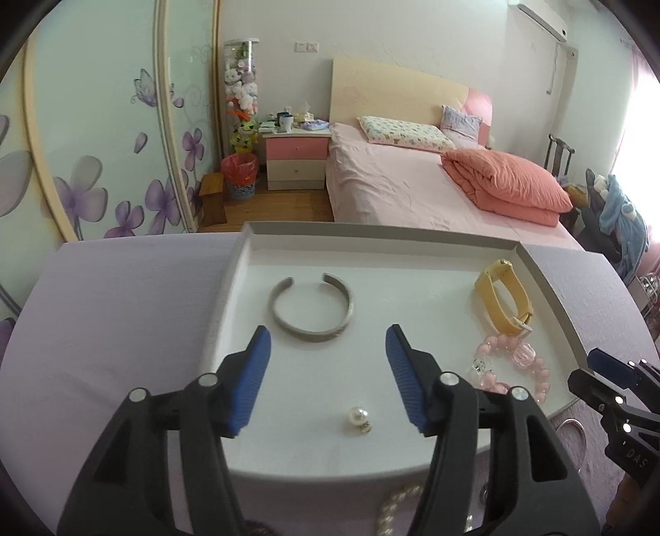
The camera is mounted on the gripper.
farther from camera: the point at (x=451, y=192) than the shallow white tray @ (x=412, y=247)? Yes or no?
yes
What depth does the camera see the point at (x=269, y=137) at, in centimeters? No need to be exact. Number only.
152
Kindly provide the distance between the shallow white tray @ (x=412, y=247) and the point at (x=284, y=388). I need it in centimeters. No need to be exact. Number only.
19
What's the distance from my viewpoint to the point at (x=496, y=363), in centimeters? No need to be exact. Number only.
17
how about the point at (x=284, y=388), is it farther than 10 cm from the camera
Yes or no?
yes
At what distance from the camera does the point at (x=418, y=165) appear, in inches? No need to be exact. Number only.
51
